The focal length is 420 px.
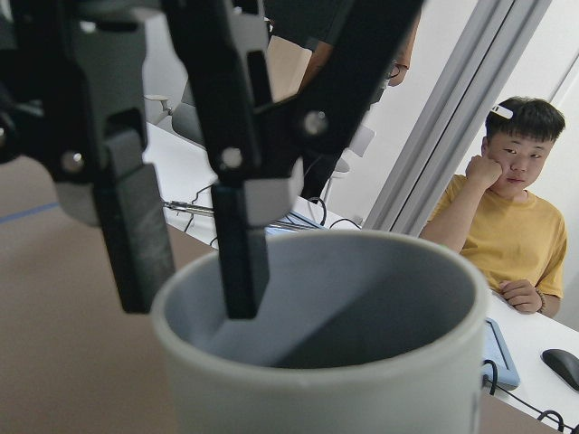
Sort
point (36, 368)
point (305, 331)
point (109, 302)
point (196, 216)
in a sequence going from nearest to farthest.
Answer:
point (305, 331)
point (36, 368)
point (109, 302)
point (196, 216)

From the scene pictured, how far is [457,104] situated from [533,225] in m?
1.04

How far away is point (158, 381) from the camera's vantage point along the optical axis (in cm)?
36.4

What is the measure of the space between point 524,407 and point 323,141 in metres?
0.82

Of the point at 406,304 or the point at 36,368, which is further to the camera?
the point at 36,368

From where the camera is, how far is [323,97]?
0.09m

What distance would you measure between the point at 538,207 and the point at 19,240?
4.539 feet

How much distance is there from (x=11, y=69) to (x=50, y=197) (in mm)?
535

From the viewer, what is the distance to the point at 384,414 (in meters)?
0.08

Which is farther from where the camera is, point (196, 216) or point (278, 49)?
point (278, 49)

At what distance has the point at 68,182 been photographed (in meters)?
0.10

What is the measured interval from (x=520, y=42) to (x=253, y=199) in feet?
1.36

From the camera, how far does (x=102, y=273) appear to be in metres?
0.46

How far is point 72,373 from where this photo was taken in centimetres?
33.9

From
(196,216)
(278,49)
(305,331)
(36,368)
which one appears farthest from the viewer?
(278,49)

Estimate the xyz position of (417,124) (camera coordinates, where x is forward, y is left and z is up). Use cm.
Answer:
(44.8, -13.6, 9.8)

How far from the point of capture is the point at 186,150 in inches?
49.58

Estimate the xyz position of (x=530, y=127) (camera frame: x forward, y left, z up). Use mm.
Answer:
(1110, -638, 236)

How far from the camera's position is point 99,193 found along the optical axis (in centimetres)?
10.3

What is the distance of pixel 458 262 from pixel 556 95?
2.40 meters

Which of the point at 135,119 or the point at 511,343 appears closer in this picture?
the point at 135,119

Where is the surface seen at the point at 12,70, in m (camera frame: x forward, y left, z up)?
(0.091, 0.061, 0.032)

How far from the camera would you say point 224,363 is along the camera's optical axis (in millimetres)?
82
